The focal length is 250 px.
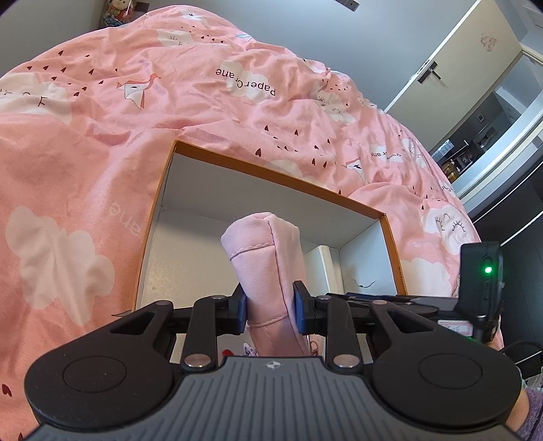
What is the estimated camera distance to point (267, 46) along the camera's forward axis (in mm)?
827

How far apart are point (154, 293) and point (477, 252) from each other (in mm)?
303

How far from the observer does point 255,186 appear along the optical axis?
28.9cm

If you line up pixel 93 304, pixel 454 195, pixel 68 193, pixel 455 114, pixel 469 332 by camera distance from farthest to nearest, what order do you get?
pixel 455 114, pixel 454 195, pixel 68 193, pixel 93 304, pixel 469 332

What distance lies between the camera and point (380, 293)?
316 mm

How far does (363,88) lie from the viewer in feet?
6.016

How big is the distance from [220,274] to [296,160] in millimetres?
246

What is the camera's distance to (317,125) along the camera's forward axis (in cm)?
62.4

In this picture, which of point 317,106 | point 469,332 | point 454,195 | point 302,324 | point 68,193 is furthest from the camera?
point 454,195

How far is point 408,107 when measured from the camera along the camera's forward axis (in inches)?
72.55

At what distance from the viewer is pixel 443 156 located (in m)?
3.524

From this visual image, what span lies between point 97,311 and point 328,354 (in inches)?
9.22

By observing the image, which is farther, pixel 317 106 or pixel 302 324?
pixel 317 106

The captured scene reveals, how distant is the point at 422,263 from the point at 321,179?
245 mm

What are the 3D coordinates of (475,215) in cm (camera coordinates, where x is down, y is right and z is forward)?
(-9.6, 172.2, 164.1)

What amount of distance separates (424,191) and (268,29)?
1.652m

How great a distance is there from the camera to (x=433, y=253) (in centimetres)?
40.0

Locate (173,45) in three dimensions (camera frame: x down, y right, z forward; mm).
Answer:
(-476, -260, 504)

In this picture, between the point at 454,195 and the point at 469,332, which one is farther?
the point at 454,195

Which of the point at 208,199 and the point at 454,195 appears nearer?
the point at 208,199

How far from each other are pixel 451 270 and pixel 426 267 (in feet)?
0.210

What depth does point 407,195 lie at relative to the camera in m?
0.589

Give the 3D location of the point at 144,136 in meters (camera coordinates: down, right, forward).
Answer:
(-0.129, -0.184, 0.313)
